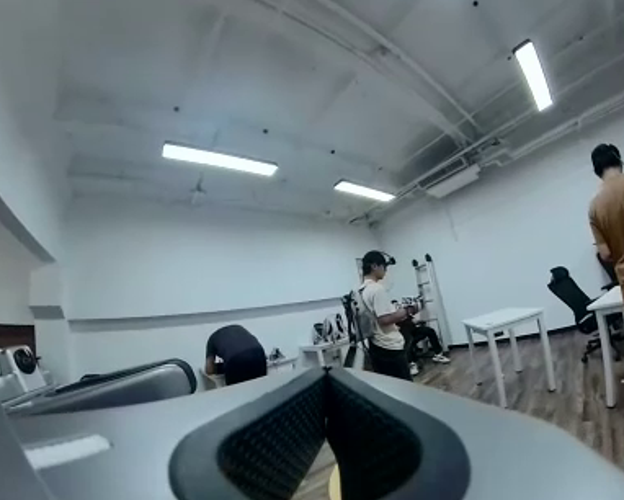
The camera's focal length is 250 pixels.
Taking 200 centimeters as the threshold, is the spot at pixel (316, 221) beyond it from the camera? Yep.
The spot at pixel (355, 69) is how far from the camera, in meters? 1.993 meters from the camera.
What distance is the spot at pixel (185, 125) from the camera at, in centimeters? The depth is 229.8 centimeters.
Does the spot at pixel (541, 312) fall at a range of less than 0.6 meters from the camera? Nope.
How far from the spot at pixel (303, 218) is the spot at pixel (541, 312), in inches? Close to 137.8 inches.
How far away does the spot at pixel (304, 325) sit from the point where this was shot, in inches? 143.2 inches, roughly.
